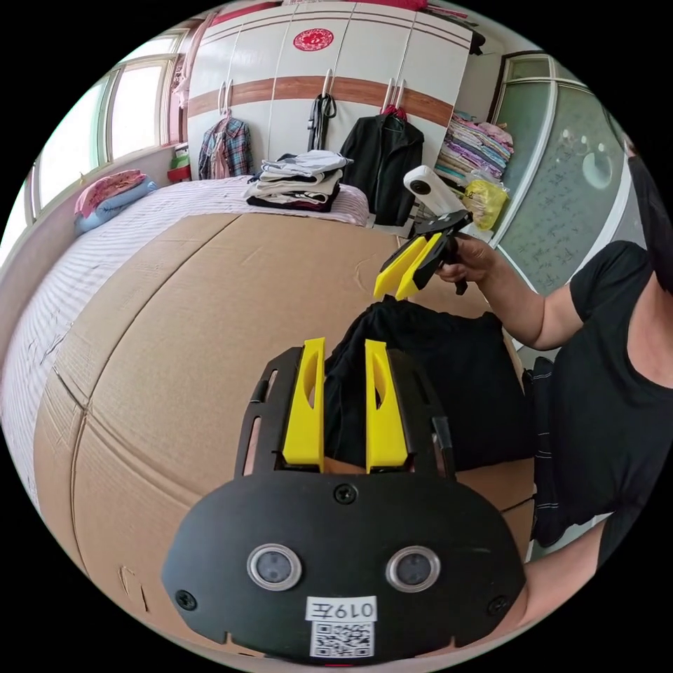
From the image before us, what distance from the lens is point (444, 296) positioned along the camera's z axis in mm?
395

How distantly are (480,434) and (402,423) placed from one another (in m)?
0.21

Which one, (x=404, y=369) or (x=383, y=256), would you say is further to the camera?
(x=383, y=256)

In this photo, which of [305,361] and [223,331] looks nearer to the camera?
[305,361]

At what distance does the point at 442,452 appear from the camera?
6.2 centimetres

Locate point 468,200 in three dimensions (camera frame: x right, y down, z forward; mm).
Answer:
(1131, -1235, 1248)

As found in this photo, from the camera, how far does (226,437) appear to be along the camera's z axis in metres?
0.19

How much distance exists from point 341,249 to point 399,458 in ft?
1.50

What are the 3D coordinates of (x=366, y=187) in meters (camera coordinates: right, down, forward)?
(0.214, -1.260, 1.323)

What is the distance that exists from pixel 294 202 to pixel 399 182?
3.888ft

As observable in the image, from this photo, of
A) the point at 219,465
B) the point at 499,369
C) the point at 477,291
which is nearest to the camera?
the point at 219,465

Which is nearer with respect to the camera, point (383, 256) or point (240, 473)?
point (240, 473)

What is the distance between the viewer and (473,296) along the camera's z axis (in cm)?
41.9

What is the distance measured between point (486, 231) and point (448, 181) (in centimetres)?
59.1

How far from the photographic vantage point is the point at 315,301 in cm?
32.3

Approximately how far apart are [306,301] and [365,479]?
0.30 m

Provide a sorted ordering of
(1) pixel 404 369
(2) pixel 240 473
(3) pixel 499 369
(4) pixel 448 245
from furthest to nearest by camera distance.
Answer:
1. (3) pixel 499 369
2. (4) pixel 448 245
3. (1) pixel 404 369
4. (2) pixel 240 473

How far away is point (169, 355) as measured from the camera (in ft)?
0.76

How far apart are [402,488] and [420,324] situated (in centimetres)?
26.2

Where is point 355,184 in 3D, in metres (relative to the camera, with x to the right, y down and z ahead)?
(0.122, -1.279, 1.313)

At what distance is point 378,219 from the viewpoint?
1.50 metres

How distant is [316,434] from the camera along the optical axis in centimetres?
6.9

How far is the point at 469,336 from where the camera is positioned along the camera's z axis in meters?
0.28
